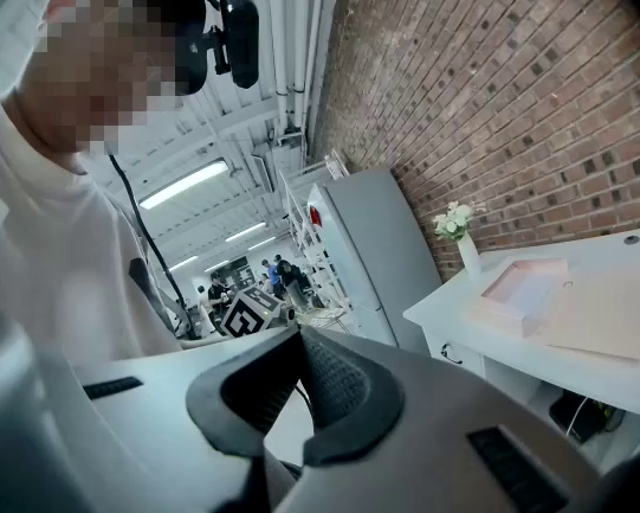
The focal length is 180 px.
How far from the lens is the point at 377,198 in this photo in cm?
111.1

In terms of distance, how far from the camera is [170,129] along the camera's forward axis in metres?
1.246

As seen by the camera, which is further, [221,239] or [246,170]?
[221,239]

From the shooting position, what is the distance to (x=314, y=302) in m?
4.020

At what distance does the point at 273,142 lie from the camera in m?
2.144

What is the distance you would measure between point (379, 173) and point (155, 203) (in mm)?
2570

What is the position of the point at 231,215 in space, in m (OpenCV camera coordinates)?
(-1.990, -0.916, 3.626)

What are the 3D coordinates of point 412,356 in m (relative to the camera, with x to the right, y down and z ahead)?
(0.045, 0.049, 0.078)

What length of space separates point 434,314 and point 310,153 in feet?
8.840

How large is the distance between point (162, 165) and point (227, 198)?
192.8cm

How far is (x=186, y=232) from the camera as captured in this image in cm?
338.3

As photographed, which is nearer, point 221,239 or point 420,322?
point 420,322

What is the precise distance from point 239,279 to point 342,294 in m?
3.010

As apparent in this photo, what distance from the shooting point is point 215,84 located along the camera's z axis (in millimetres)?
1064

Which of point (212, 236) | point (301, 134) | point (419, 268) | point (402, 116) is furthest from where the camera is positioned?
point (212, 236)

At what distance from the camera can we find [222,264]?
146.38 inches

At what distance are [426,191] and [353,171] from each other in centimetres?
90.7

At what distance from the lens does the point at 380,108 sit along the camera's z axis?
948mm

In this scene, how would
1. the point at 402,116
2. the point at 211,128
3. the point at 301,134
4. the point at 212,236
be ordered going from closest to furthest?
the point at 402,116 → the point at 211,128 → the point at 301,134 → the point at 212,236

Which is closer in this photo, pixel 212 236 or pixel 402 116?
pixel 402 116

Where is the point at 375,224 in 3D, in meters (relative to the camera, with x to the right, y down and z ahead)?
(0.353, -0.198, 1.096)

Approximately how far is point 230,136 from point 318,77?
133.6 centimetres

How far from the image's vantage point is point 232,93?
1.251 meters
